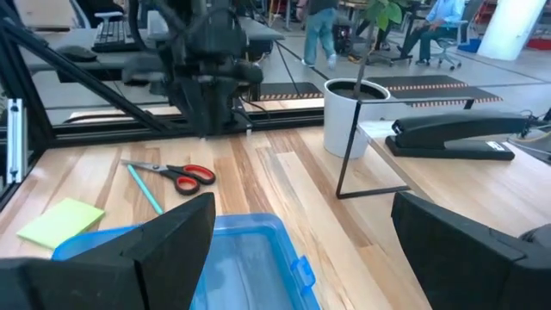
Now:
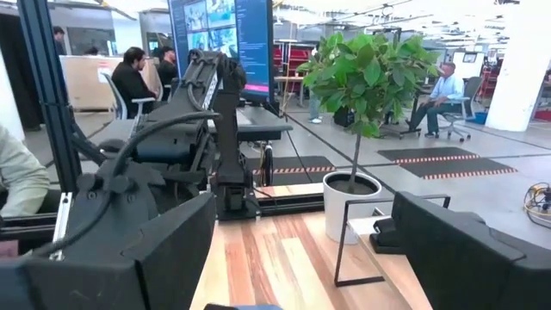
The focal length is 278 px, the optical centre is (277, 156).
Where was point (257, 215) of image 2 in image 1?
[248, 129]
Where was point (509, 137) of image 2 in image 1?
[499, 66]
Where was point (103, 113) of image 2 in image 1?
[64, 32]
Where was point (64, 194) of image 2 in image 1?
[11, 101]
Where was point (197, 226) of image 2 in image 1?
on the gripper
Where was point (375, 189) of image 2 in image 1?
[382, 96]
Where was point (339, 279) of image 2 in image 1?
[342, 191]
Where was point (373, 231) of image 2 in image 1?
[391, 132]
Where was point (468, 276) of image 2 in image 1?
on the gripper
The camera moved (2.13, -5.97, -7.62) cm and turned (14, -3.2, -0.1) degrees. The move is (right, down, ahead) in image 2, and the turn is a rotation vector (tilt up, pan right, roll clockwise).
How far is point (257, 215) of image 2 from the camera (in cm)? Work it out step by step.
Match in image 1: (248, 129)
Lens distortion: small
Without the rotation = (248, 129) rotated by (-14, 3.2, 0.1) degrees = (264, 197)
Disparity in y = 197 − 215 = -18 px
Pixels from centre = 197 − 156 = 41 px
Depth = (focal length × move down − pixels from centre × move ahead) ÷ disparity = (278 × (-5.97) − 41 × (-7.62)) ÷ (-18) = (-1659.66 − (-312.42)) ÷ (-18) = -1347.24 ÷ (-18) = 74.8 cm
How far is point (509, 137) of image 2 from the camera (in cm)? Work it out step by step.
Match in image 1: (499, 66)
Lens distortion: small
Without the rotation = (499, 66) rotated by (-14, 3.2, 0.1) degrees = (514, 135)
Disparity in x = 514 − 509 = 5 px, too small to triangulate
Depth ≈ 509.0 cm
